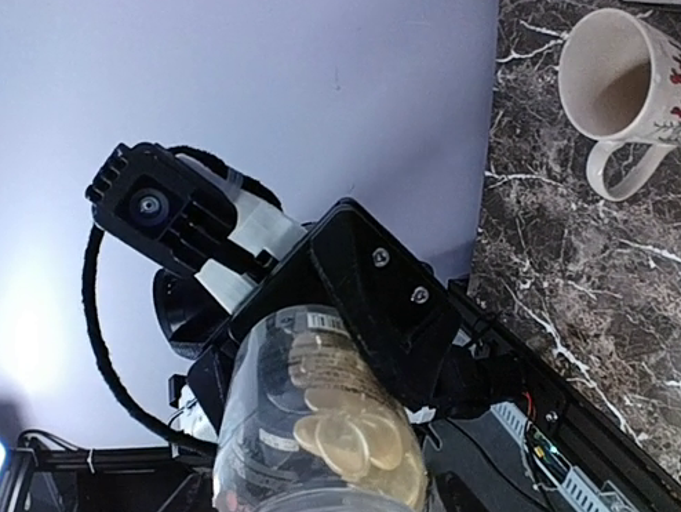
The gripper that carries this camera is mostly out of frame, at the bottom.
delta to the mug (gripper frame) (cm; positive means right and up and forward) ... [24, 8, 26]
